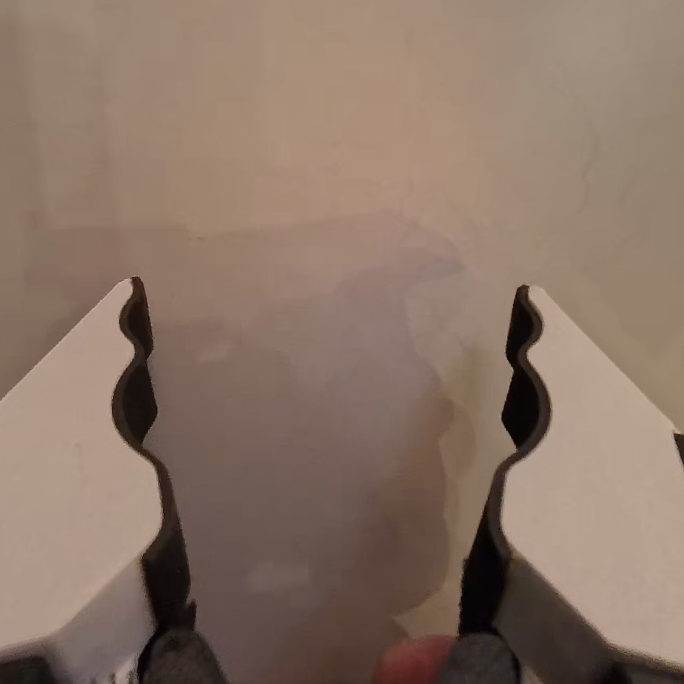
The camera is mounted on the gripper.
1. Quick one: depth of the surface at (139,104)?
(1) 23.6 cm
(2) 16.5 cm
2
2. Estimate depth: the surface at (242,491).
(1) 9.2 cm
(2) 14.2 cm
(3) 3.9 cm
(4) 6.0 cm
2
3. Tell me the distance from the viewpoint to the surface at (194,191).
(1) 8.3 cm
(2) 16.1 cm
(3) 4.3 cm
2
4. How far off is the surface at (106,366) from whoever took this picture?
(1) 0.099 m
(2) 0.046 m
1
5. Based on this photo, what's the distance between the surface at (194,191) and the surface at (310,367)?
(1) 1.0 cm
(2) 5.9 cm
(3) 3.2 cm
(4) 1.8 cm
2
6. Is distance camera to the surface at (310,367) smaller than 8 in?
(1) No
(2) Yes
2
